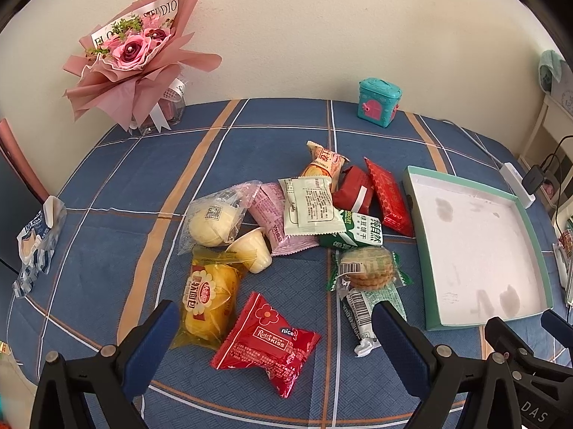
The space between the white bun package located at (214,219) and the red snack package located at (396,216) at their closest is 14.2cm.
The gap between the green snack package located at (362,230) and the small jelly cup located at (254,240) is 5.7cm.
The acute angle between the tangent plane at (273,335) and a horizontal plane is 13°.
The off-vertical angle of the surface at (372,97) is 3°.
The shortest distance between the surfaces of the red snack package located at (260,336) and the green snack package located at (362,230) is 9.0cm.
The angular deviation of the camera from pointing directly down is 38°.
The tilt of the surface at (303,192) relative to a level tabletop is 11°.
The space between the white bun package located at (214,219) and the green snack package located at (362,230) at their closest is 7.9cm.
